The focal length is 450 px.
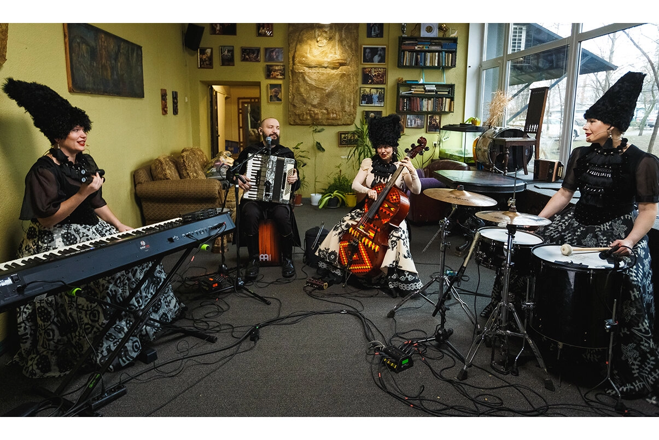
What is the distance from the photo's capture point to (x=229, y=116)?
416 inches

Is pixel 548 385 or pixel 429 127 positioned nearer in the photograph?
pixel 548 385

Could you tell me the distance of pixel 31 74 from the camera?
3.03m

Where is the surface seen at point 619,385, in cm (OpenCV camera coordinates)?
(141, 81, 220)

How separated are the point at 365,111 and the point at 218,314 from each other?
16.4 ft

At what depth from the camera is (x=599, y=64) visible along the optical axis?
4.47 m

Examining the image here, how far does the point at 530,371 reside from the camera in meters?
2.41

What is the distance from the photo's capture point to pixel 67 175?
246cm

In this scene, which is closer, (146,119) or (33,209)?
(33,209)

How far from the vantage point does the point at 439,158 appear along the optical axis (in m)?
6.93

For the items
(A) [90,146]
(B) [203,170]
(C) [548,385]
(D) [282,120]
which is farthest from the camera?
(D) [282,120]

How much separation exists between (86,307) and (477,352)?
85.9 inches

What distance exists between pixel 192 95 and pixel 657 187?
6497 millimetres

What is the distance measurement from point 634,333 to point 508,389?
0.66 m

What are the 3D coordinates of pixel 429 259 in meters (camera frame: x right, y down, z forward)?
(0.98, 0.38, 4.43)

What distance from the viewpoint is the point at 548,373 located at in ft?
7.70

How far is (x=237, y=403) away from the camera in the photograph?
210cm

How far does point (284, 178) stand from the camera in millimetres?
3865

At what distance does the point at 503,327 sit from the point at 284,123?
18.4ft

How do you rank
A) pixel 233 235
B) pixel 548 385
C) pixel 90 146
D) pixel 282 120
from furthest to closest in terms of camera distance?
pixel 282 120
pixel 233 235
pixel 90 146
pixel 548 385

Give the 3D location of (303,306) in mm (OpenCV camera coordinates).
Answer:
(-189, 625, 3262)

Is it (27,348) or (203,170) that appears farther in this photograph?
(203,170)

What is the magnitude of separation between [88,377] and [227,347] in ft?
2.36
